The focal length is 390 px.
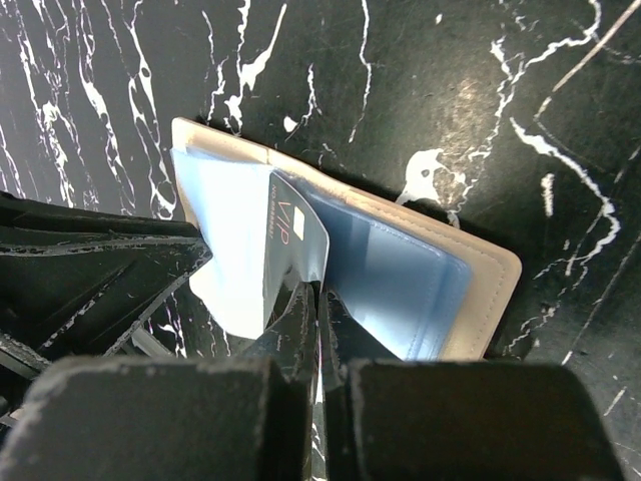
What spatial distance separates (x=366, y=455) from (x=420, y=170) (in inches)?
4.04

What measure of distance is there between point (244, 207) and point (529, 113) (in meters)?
0.12

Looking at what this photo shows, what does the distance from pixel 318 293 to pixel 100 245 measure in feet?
0.31

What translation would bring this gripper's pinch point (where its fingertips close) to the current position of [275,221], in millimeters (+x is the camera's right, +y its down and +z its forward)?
(-19, -29, 20)

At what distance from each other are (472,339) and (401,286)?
2.9 cm

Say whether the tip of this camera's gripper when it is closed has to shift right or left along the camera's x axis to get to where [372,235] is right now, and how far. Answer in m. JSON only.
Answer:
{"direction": "right", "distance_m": 0.018}

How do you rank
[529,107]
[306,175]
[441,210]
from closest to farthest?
1. [529,107]
2. [441,210]
3. [306,175]

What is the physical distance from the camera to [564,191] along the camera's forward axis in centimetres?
9.9

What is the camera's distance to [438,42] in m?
0.11

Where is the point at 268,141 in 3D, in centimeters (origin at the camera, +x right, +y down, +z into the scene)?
(-2.2, -4.1, 15.7)

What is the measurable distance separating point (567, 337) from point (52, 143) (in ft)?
1.16

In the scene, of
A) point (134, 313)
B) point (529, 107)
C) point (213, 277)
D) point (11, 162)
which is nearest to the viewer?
point (529, 107)

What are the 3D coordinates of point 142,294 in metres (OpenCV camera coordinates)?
(-0.083, 0.023, 0.178)

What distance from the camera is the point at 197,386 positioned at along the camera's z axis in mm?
33

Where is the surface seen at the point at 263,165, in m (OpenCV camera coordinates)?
(-0.025, -0.032, 0.161)

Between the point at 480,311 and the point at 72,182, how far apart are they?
31.2 centimetres

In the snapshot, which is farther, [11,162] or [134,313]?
[11,162]

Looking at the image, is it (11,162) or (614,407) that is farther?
(11,162)

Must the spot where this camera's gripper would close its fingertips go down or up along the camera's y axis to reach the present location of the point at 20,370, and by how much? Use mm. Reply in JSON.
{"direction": "down", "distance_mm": 29}

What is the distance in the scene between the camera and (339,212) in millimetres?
144

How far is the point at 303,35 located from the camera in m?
0.13

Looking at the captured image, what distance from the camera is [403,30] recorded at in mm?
110

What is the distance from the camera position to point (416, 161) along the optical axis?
121mm

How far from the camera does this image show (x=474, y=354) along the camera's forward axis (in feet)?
0.42

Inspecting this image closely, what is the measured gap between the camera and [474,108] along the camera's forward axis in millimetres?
106

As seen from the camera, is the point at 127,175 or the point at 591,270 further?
the point at 127,175

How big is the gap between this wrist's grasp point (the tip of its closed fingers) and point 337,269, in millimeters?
13
